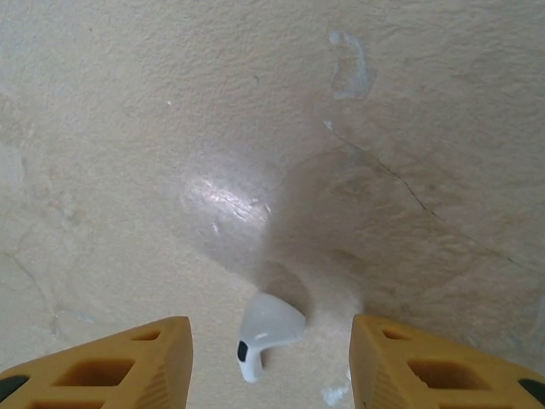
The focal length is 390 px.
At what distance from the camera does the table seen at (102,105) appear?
About 11.1 cm.

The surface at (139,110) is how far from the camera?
About 10.6 cm.

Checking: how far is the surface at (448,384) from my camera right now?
About 7.4 cm.

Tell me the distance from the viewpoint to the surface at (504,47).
About 6.9 cm.

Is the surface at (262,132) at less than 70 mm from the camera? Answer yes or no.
No.

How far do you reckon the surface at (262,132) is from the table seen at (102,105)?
About 5.1 cm.

